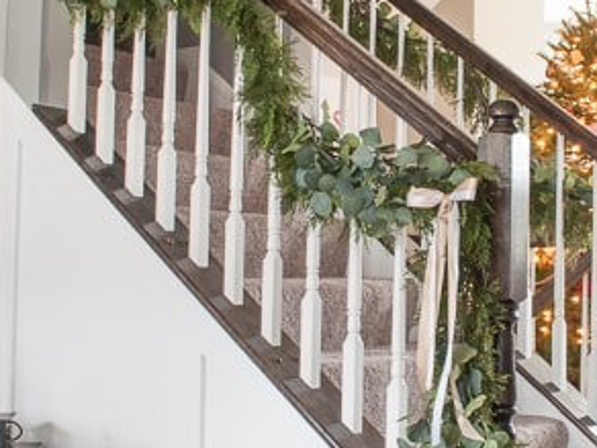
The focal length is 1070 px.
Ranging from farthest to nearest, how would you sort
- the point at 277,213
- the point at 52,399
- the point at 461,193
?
the point at 52,399, the point at 277,213, the point at 461,193

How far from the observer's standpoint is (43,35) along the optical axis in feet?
11.0

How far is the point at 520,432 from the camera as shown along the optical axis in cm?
319

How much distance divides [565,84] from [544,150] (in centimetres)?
54

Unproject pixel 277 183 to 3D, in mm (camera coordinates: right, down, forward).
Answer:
(-48, -96, 2514)

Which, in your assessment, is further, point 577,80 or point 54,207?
point 577,80

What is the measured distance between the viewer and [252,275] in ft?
10.8

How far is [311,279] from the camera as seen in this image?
248 centimetres

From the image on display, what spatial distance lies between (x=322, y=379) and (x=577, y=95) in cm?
274

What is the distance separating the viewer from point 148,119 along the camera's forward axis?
3891 millimetres

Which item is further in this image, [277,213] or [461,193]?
[277,213]

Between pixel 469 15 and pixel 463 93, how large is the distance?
252cm

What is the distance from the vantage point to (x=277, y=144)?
98.7 inches

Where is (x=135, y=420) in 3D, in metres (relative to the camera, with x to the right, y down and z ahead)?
(-0.43, 0.52, 2.92)

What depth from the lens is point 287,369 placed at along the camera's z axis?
262 centimetres

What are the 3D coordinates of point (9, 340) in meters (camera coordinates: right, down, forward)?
(-0.84, 0.34, 3.25)

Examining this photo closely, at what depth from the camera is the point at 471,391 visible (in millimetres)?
2178

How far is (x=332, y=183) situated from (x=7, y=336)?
137 centimetres

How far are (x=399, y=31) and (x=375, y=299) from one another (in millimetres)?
1275

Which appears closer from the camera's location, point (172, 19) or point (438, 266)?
point (438, 266)

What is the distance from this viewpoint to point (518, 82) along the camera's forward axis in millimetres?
3578

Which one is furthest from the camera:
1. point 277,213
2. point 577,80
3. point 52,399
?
point 577,80

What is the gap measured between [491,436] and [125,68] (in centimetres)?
254
